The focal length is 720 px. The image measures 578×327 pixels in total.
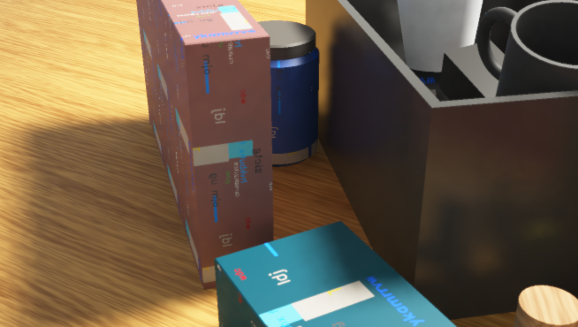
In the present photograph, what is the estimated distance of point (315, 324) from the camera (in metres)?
0.425

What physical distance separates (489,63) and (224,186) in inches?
8.76

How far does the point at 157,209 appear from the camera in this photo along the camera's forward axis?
65.4 centimetres

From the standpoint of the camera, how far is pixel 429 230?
477 mm

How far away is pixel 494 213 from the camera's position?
481 millimetres

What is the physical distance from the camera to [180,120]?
1.752 feet

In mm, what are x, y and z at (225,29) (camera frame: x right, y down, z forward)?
(-42, -89, 483)

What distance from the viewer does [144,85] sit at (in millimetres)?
918

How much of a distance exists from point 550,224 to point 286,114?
283 mm

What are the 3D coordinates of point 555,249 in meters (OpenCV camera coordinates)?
(0.187, 0.061, 0.506)

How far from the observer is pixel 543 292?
17.44 inches

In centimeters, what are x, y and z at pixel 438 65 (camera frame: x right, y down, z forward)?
(13.9, -9.1, 67.2)

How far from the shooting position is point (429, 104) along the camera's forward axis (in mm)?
439

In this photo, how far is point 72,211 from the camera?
2.139ft

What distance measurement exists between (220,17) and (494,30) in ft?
1.421
